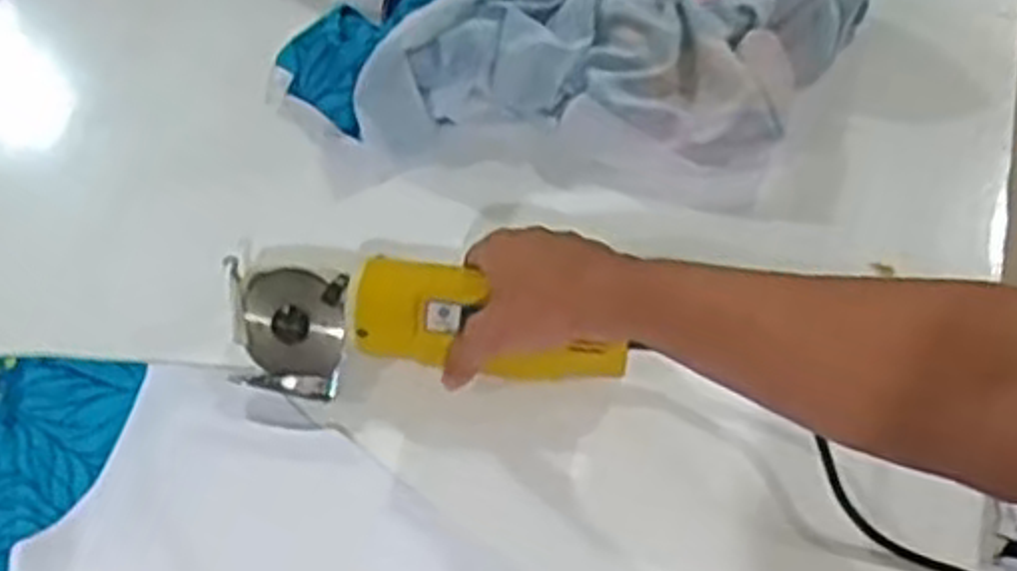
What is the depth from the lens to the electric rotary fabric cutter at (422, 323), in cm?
70.8
